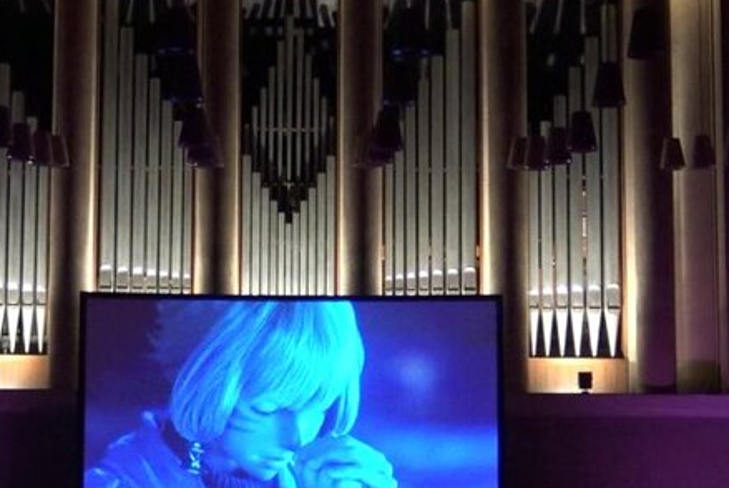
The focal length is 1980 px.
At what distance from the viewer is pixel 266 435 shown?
1747 centimetres

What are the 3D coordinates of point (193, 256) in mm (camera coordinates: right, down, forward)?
(-1616, 118, 18640)

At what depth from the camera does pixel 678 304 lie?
61.6 ft

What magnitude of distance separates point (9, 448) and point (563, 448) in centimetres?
511

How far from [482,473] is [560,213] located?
2.86m

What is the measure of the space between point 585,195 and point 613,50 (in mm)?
1469

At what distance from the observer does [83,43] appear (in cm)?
1869

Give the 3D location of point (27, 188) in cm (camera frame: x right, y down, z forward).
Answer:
(-320, -53, 1869)

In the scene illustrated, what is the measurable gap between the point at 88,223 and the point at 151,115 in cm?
126

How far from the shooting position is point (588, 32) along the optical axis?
1948cm

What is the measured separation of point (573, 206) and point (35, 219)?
5.12 metres

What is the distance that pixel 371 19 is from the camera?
18823mm

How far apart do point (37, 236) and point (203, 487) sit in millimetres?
3037

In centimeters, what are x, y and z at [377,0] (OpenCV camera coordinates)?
(13, -232, 1886)

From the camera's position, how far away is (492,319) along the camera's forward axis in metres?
17.7

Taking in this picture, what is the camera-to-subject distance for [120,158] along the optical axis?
18821 mm

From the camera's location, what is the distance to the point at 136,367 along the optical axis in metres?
17.6

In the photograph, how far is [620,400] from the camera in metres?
18.3
